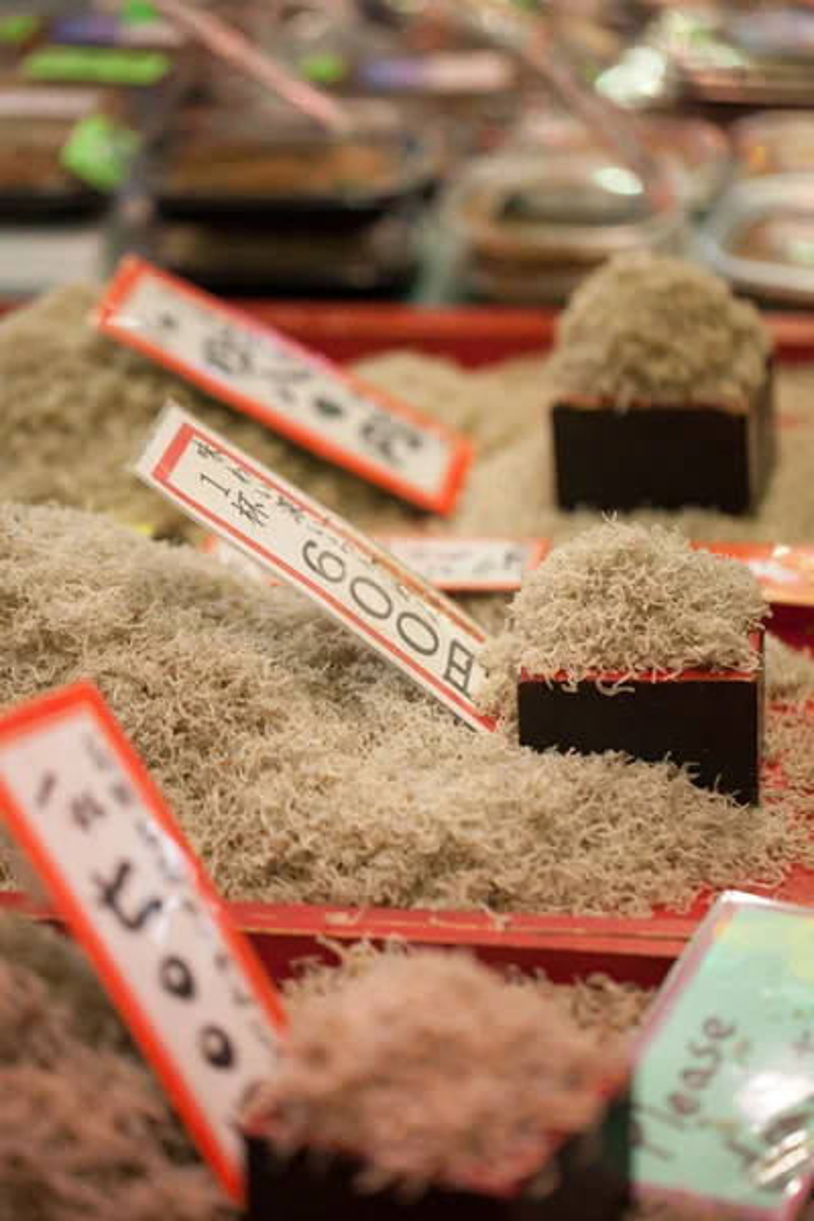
Operator: Report the depth value at the plastic food container @ (289, 167). No need to be exact.
Robot: 1309 mm.
Operator: Report the depth value at the surface at (483, 428). No need to be exact.
Robot: 1051 mm.
Operator: Report the depth value at the black square container @ (658, 723). No need to be exact.
Robot: 733 mm.
Operator: Report the depth value at the surface at (493, 674). No need to be exact.
Robot: 765 mm.
Operator: Report the depth value at the paper price placard @ (285, 385). No need to be exact.
Robot: 973 mm.
Operator: Report the depth value at the brown dried food pile @ (436, 1075). No need to be exact.
Robot: 591 mm.
Operator: Pick the farther one: the surface at (314, 648) or the surface at (27, 739).
Robot: The surface at (314, 648).
Operator: Work out how far the plastic food container @ (289, 167) is from the brown dried food pile @ (436, 1075). No need to be exact.
Robot: 808 mm.
